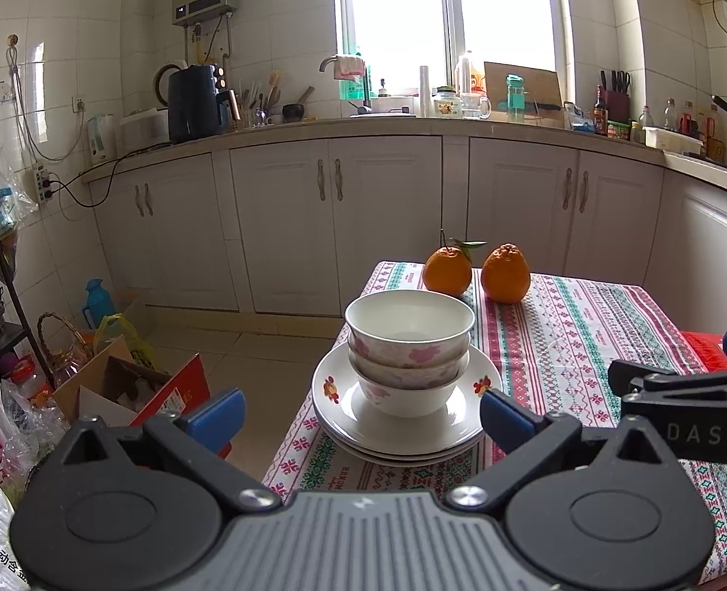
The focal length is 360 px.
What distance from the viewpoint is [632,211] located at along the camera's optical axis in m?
1.01

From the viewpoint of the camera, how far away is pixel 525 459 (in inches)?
2.70

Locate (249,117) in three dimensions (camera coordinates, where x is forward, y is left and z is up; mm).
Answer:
(1353, 481, 757)

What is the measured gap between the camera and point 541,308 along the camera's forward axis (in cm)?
53.8

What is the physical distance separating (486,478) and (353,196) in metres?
1.19

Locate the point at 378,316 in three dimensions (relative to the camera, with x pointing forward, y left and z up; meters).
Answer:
(0.341, -0.014, -0.020)

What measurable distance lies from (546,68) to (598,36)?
0.35m

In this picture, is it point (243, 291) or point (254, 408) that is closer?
point (254, 408)

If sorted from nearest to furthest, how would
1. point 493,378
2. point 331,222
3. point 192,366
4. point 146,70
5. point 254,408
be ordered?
1. point 493,378
2. point 192,366
3. point 254,408
4. point 331,222
5. point 146,70

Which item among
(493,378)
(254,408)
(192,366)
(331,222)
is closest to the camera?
(493,378)

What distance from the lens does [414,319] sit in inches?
13.70

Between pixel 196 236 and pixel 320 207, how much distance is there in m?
0.55

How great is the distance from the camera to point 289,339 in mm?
1486

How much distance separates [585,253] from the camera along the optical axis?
112.2cm

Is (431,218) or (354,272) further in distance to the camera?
(354,272)

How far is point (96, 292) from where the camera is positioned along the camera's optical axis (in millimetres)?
1261

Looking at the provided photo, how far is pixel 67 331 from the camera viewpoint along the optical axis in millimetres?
1144

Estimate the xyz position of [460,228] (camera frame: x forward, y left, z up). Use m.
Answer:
(1.182, -0.327, 0.227)

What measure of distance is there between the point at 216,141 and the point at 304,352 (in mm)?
882

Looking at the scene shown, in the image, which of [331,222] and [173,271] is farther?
[173,271]

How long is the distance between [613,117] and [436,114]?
2.689 feet

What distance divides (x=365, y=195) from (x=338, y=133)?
23.1 cm

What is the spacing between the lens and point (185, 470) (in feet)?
0.21
